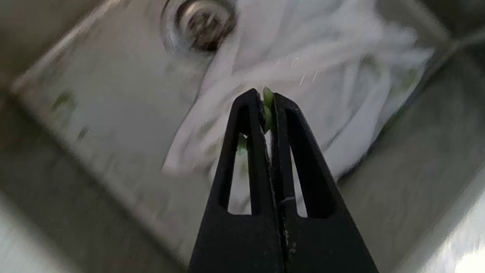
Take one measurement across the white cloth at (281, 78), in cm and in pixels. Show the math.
Actual size ≈ 24.6 cm
Edges: (218, 49), (382, 125)
Size in pixels = √((382 − 218)² + (125 − 49)²) = 181 px
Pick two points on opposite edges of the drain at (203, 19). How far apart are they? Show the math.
Actual size ≈ 10.3 cm
Edges: (161, 18), (235, 20)
Size in pixels = √((235 − 161)² + (20 − 18)²) = 74 px
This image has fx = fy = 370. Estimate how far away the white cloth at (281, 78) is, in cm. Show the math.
Depth = focal length × actual size ÷ size in pixels = 370 × 24.6 ÷ 181 = 50.3 cm
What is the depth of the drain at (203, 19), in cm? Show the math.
Depth = focal length × actual size ÷ size in pixels = 370 × 10.3 ÷ 74 = 51.5 cm
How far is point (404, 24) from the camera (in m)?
0.553
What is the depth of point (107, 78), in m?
0.496
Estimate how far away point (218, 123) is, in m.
0.485
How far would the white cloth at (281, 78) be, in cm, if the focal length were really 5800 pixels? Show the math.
Depth = focal length × actual size ÷ size in pixels = 5800 × 24.6 ÷ 181 = 788.3 cm
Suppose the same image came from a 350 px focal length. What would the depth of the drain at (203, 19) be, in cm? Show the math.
Depth = focal length × actual size ÷ size in pixels = 350 × 10.3 ÷ 74 = 48.7 cm
